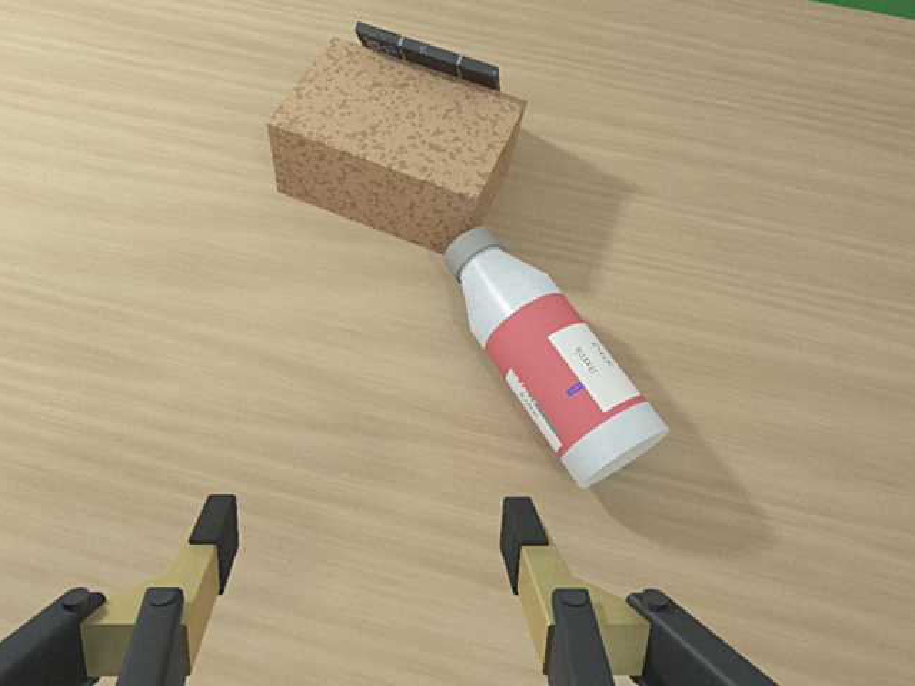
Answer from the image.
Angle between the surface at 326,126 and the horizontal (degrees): 0 degrees
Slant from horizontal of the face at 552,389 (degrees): 45 degrees
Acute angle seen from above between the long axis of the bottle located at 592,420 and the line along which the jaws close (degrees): 61 degrees
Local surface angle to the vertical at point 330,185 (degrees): 0 degrees
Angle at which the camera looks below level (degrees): 60 degrees
